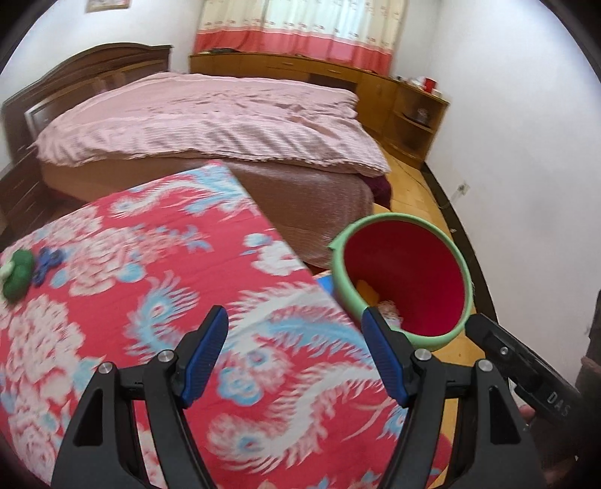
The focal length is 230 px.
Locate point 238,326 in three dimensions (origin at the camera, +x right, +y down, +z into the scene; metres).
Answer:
(-0.055, 0.072, 0.201)

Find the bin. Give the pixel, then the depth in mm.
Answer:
[406, 278], 454 mm

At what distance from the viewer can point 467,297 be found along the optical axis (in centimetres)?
29.2

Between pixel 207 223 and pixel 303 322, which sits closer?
pixel 303 322

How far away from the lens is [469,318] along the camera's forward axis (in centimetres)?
12.0

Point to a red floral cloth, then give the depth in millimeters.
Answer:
(132, 301), 192 millimeters

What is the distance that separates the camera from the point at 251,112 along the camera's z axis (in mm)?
837

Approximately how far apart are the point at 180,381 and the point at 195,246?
0.22 m

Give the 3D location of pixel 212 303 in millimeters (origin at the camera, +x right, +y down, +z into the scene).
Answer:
(-84, 54, 212)

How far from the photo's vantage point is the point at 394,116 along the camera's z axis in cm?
203.3

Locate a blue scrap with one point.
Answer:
[43, 265]

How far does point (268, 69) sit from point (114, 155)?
97.29 inches

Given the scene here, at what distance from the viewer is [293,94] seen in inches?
48.35

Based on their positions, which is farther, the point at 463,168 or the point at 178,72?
the point at 178,72

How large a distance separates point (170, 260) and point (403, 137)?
8.559ft

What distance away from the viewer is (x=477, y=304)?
95.4 cm

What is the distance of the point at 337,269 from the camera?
0.990ft

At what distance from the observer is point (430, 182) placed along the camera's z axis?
1.81m

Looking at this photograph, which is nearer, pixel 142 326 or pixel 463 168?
pixel 142 326

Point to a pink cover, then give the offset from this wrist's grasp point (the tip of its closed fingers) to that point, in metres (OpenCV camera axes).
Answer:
[210,117], offset (-0.324, -0.526, 0.588)

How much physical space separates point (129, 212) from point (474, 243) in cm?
157.2
